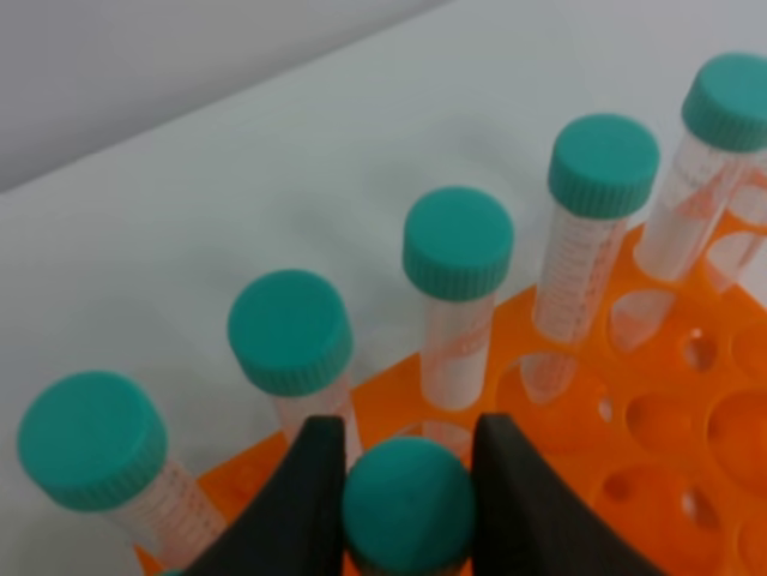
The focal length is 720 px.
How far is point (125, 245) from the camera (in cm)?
28.5
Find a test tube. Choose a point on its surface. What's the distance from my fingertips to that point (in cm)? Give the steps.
Where the fingertips would meet: pixel (409, 470), depth ≈ 12.4 cm
Test tube: pixel (408, 511), depth ≈ 10.4 cm
Forward = object depth − fingertip depth = 10.4 − 12.4 = -2.0 cm
Right of the fingertips ≈ -0.1 cm
Down from the fingertips ≈ 0.1 cm
Straight-line distance = √(forward² + right² + down²) = √((-2.0)² + (-0.1)² + 0.1²) = 2.0 cm
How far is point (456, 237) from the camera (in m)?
0.130
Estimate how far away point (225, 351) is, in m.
0.257
